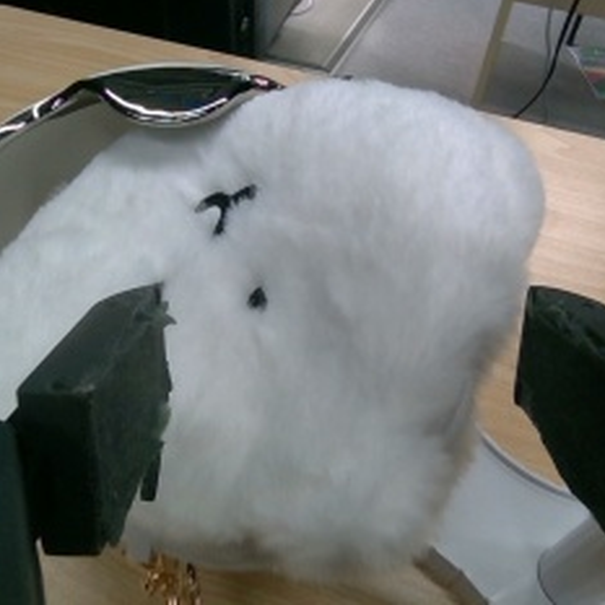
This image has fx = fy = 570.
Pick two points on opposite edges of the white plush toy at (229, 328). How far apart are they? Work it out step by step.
Actual size ≈ 11.4 cm
Edges: (154, 552), (313, 82)
Apparent size = √((313 - 154)² + (552 - 82)²) = 496 px
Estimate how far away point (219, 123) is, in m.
0.154
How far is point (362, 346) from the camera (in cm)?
10.5
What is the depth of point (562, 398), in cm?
8.5
